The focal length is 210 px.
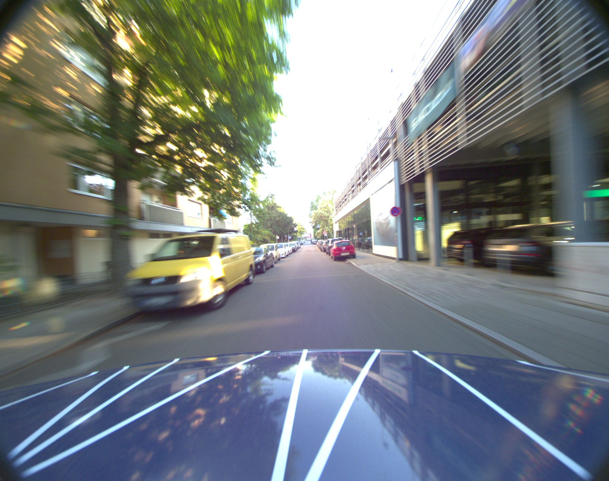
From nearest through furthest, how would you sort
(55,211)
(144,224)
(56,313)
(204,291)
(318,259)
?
(204,291) → (56,313) → (55,211) → (144,224) → (318,259)

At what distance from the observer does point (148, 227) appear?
12.0m

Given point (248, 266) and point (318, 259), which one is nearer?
point (248, 266)

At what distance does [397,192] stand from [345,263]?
17.8 ft

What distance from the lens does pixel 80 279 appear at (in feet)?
29.6

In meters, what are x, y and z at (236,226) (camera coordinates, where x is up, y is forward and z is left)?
(2.09, 28.34, 9.17)

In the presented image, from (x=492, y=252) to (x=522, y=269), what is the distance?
1.01m

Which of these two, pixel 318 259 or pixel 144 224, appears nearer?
pixel 144 224

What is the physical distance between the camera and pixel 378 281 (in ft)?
26.8

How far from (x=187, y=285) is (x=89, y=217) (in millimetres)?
8699

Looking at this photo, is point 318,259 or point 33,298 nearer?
point 33,298

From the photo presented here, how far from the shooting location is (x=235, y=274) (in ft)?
21.3

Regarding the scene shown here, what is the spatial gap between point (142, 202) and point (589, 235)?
1745 cm

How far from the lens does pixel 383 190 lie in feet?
46.9

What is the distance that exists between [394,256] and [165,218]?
48.3 feet

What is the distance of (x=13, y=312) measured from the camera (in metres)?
5.40

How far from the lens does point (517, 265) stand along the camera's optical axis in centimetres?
667

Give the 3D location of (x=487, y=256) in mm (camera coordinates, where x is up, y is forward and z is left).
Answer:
(-498, 7881, -6707)

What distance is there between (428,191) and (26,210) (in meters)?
15.4

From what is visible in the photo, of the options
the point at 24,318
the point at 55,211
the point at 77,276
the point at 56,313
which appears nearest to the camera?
the point at 24,318

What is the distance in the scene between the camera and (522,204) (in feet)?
39.8

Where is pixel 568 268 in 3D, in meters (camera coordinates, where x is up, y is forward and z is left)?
(-0.47, 3.94, -4.83)

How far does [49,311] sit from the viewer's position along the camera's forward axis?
5624mm
